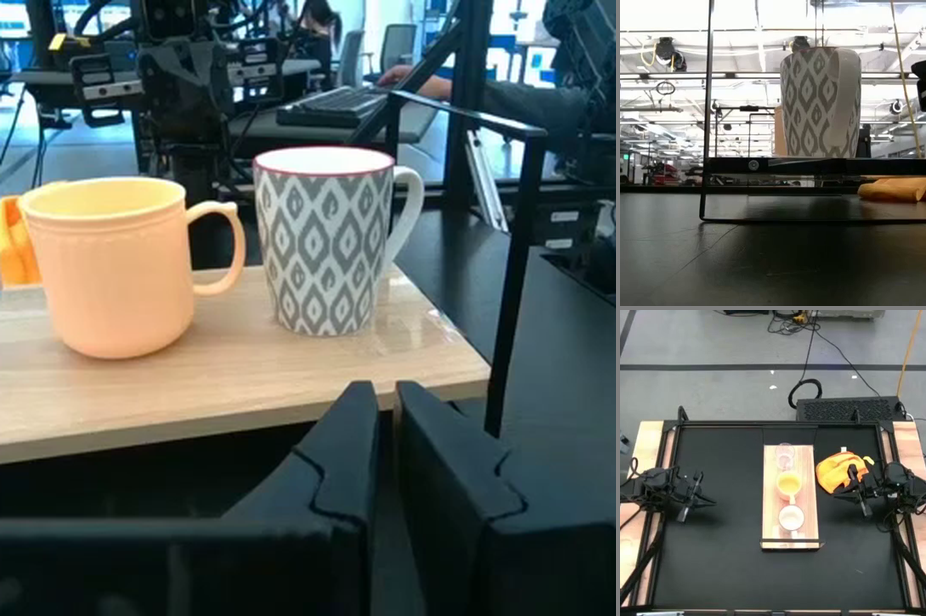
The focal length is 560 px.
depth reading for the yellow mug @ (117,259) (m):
0.30
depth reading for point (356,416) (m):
0.09
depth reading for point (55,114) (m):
1.25
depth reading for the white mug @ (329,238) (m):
0.32
